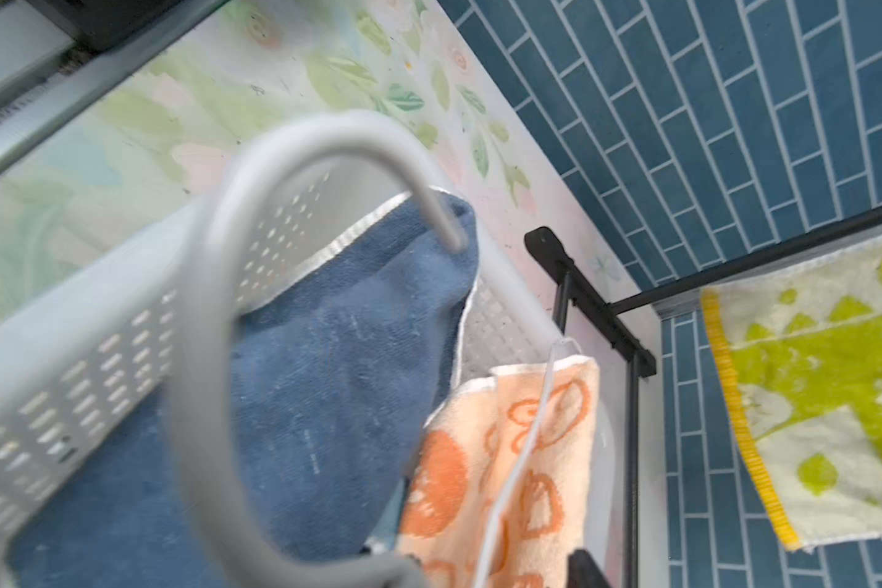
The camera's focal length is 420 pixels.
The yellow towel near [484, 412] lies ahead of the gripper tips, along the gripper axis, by 116mm.
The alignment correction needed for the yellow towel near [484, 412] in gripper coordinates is 1mm left and 46mm down.
